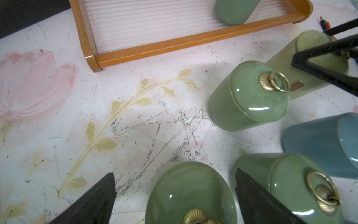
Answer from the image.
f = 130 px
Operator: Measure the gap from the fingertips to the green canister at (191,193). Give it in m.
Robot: 0.015 meters
